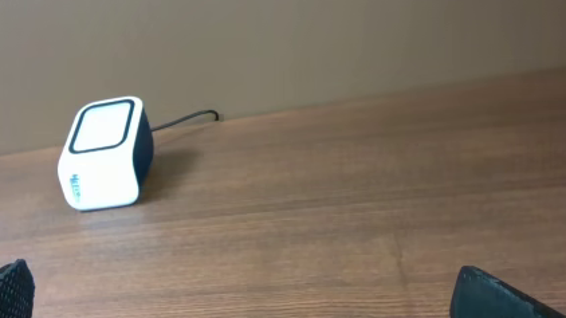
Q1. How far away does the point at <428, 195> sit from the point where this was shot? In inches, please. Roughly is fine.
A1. ~16 inches

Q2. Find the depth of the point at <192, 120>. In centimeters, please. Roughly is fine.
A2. ~64 centimeters

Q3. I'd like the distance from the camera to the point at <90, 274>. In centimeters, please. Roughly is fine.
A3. ~39 centimeters

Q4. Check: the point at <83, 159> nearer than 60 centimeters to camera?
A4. Yes

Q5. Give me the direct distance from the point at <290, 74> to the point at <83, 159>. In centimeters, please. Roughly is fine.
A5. ~29 centimeters

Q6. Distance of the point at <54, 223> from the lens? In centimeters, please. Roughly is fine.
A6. ~47 centimeters

